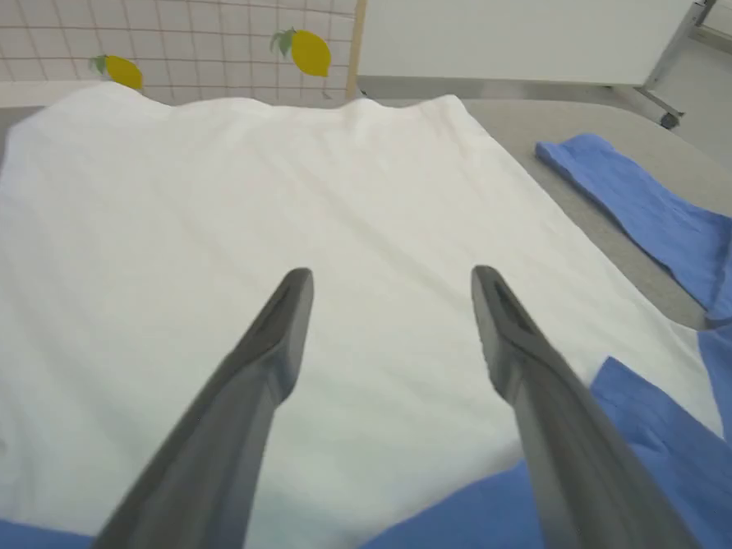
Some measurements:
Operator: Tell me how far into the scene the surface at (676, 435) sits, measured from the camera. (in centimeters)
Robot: 18.8
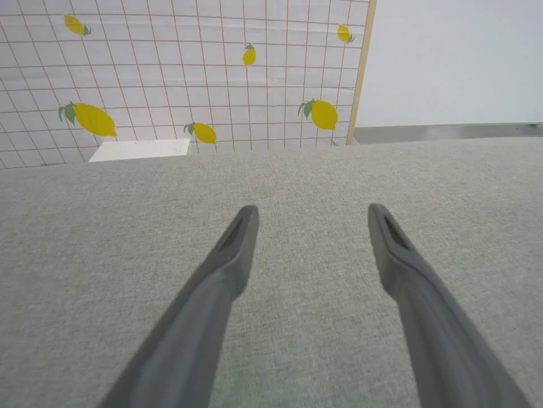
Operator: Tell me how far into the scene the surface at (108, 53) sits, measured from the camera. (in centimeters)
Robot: 63.6
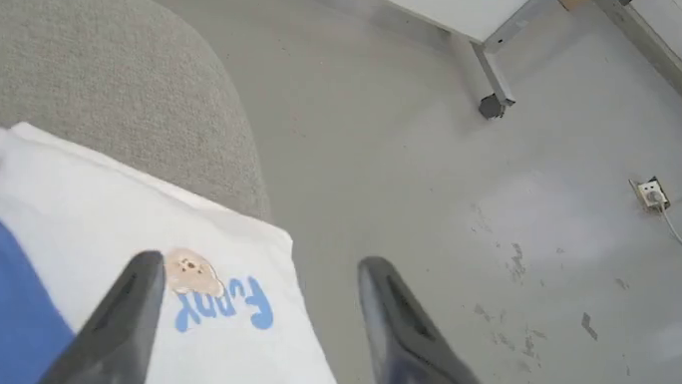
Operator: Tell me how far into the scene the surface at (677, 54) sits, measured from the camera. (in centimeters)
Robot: 260.2
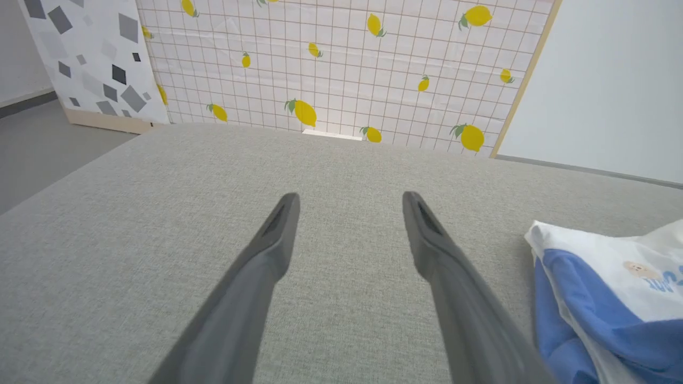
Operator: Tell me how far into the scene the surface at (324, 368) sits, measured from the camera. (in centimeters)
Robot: 16.3
